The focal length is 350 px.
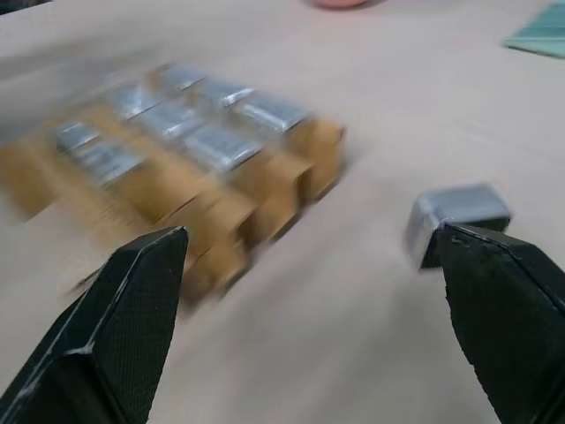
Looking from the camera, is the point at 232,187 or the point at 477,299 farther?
the point at 232,187

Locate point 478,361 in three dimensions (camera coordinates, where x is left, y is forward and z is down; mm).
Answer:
(-45, 78, 34)

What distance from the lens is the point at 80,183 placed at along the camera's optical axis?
206 mm

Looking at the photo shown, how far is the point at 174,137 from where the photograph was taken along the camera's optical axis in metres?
0.221

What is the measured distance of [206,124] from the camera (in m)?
0.218

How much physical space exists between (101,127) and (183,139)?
0.067 m

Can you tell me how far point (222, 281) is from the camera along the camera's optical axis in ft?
0.561

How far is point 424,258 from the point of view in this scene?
16.4 cm

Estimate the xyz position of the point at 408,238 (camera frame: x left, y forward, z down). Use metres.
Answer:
(-0.069, 0.186, 0.015)

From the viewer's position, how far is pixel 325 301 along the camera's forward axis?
0.545 ft

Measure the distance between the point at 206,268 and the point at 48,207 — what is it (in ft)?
0.484

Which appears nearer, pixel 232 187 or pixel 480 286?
pixel 480 286

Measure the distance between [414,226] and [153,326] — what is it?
5.38 inches

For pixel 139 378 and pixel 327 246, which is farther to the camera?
pixel 327 246

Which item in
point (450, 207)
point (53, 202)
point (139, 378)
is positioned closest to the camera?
point (139, 378)

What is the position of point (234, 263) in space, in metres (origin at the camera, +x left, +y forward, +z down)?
(0.022, 0.174, 0.026)

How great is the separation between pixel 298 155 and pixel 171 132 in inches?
3.29

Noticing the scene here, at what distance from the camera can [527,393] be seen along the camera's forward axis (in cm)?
6.3

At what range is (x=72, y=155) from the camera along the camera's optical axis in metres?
0.217

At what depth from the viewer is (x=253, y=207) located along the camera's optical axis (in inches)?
6.87

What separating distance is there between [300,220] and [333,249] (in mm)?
29

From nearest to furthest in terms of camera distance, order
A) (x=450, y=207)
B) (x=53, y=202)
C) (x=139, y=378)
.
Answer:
1. (x=139, y=378)
2. (x=450, y=207)
3. (x=53, y=202)

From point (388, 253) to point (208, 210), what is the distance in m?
0.095
